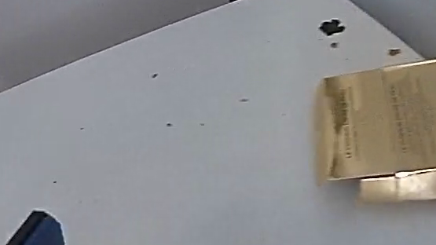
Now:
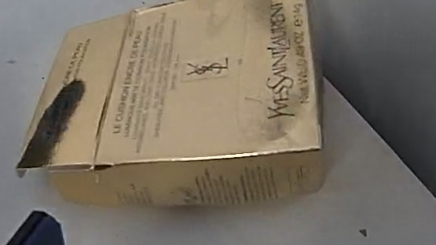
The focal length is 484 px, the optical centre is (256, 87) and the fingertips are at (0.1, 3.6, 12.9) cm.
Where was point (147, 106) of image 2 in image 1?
[420, 135]
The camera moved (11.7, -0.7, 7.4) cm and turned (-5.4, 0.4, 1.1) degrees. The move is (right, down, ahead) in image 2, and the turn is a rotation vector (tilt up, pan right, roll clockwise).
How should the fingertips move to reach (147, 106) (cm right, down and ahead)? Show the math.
Same point in image 1: (420, 135)
Lens distortion: small
Without the rotation = (420, 135) rotated by (5.4, -0.4, -1.1) degrees = (416, 86)
Parallax in x = 416 - 147 = 269 px
Pixels from centre = 416 - 256 = 160 px
Depth = (focal length · move right - pixels from centre · move ahead) / parallax = (484 · 11.7 - 160 · 7.4) / 269 = (5662.8 - 1184) / 269 = 4478.8 / 269 = 16.6 cm
Right of the camera = (x - centre x) · depth / focal length = (147 - 256) · 16.6 / 484 = -3.7 cm
Down from the camera = (y - centre y) · depth / focal length = (106 - 87) · 16.6 / 484 = 0.7 cm
Offset = (right, down, depth) - fingertips = (-3.7, 0.7, 16.6) - (0.1, 3.6, 12.9) = (-3.8, -2.9, 3.7) cm
Between the fingers? no
